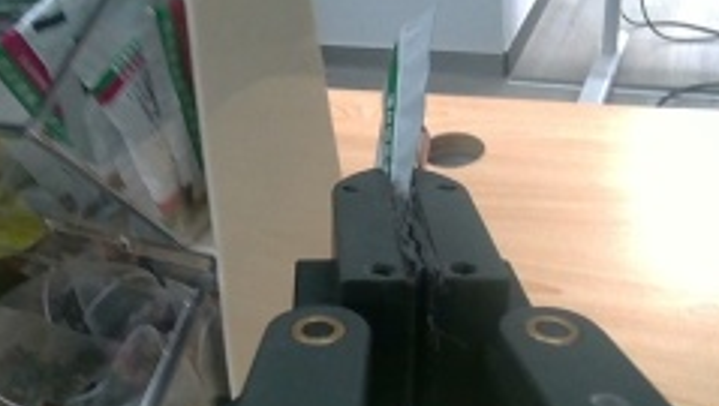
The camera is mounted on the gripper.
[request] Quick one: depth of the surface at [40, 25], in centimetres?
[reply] 20.5 cm
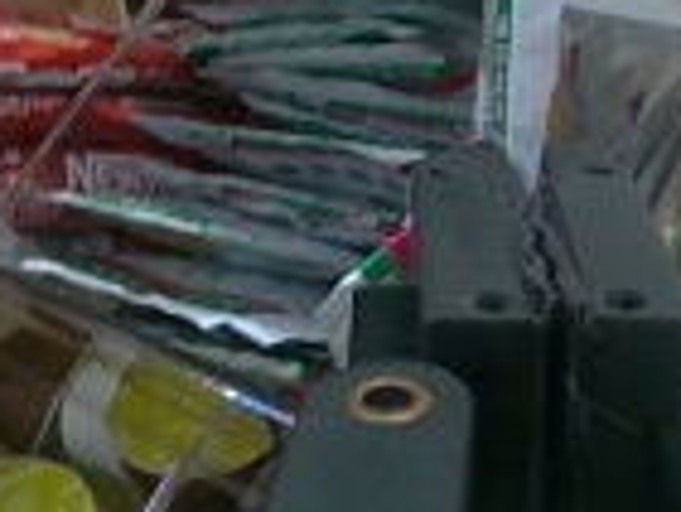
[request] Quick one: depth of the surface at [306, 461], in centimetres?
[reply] 6.5 cm
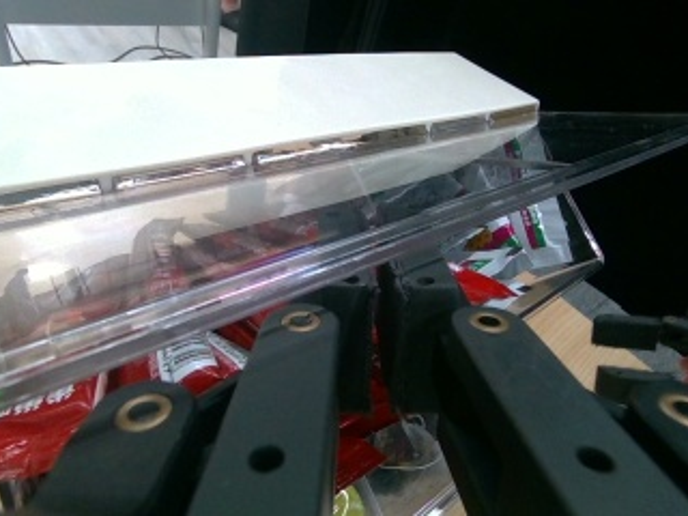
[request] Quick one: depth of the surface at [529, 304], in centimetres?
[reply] 20.6 cm
